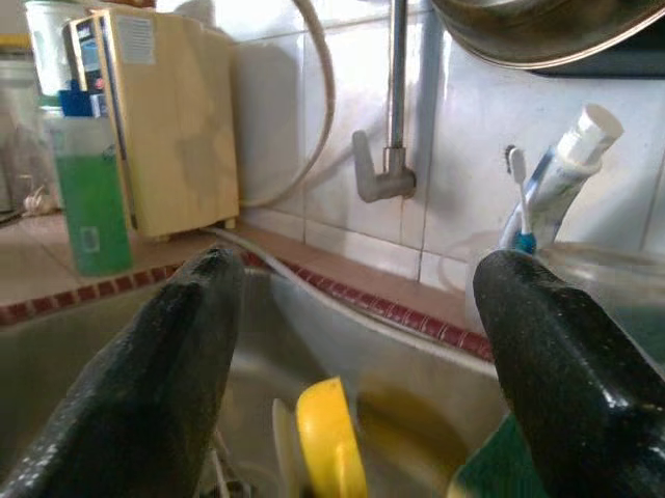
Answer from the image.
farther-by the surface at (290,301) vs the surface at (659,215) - 18.2 cm
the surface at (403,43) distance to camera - 39.1 cm
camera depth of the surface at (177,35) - 50.5 cm
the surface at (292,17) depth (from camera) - 51.9 cm
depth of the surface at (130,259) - 49.1 cm
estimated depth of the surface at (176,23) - 50.1 cm
